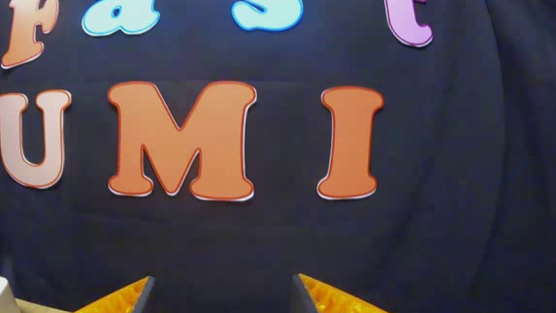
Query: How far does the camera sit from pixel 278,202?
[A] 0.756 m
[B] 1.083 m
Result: A
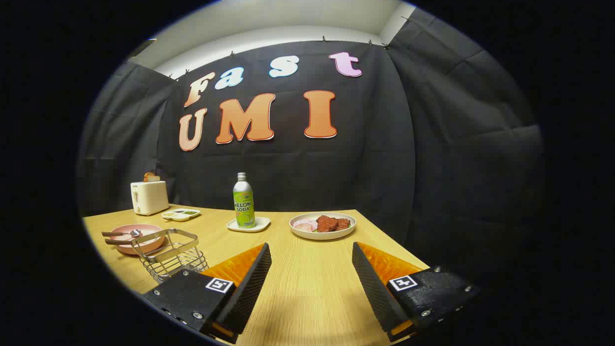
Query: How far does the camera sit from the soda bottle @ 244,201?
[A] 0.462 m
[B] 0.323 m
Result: A
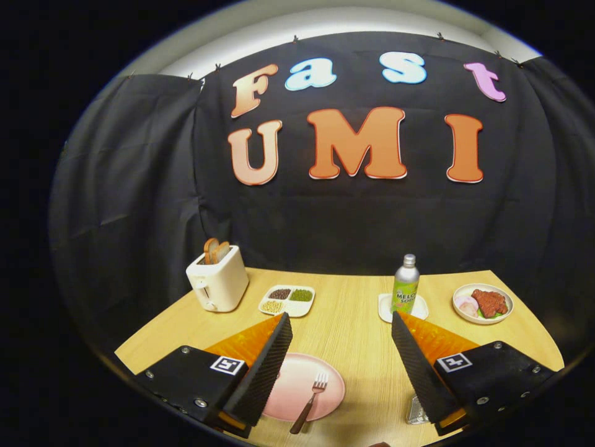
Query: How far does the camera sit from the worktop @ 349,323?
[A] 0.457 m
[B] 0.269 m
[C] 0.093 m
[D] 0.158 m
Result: A
